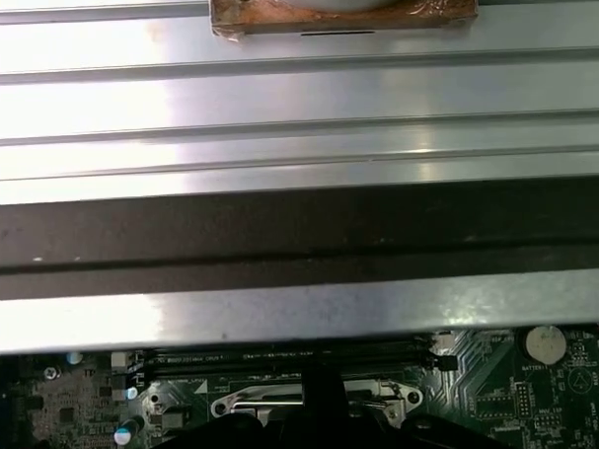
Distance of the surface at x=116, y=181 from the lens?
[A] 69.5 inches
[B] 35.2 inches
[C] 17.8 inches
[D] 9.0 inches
D
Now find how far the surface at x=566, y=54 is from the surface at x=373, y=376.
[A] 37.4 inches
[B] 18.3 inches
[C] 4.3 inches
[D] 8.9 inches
D
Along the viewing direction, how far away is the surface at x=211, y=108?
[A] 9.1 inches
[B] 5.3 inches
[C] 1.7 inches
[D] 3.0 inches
A
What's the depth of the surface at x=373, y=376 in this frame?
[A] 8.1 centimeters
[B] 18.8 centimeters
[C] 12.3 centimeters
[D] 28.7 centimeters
B
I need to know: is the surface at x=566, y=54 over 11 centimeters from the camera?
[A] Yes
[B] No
A
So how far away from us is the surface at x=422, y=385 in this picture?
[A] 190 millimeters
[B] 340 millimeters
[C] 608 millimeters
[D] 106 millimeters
A
